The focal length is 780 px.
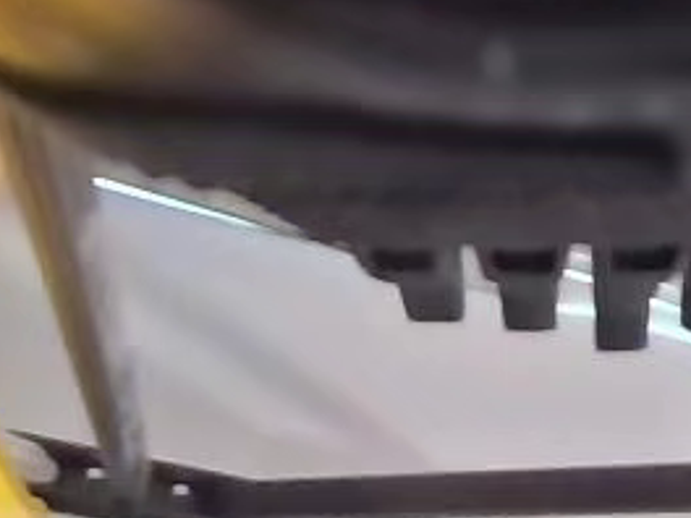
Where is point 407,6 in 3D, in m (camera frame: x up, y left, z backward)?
(0.015, -0.004, -0.051)

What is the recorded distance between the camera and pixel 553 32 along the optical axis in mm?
49

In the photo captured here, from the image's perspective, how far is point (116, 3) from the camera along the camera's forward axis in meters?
0.056

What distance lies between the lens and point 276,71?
0.184 ft

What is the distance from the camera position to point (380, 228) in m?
0.075

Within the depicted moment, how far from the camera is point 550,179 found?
0.192 ft

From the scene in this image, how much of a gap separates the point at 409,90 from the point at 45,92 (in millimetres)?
26

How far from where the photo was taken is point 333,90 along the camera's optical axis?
0.055 meters

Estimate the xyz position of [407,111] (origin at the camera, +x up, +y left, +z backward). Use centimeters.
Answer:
(0.9, -0.4, -5.5)

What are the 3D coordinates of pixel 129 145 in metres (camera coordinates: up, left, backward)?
(0.007, 0.015, -0.066)

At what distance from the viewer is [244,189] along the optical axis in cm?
6.8

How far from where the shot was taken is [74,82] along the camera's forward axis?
6.2cm

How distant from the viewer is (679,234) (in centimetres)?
6.4
